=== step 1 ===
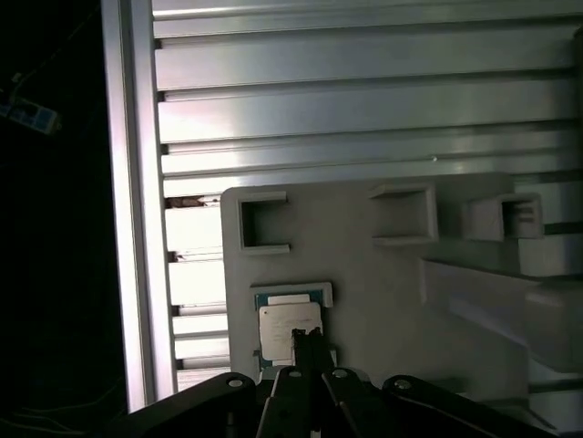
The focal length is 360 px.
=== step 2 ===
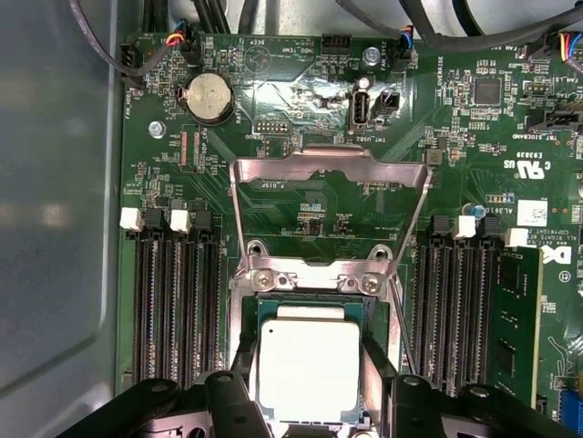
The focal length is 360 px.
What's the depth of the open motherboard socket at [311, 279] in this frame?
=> 0.157 m
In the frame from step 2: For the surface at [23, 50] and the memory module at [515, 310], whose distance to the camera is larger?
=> the memory module at [515, 310]
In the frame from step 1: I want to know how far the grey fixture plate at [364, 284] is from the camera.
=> 0.262 m
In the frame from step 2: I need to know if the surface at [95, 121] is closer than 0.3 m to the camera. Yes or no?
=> yes
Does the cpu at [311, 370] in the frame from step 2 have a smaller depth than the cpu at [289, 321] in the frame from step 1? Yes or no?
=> yes
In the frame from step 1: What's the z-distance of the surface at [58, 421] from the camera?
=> 1.094 m
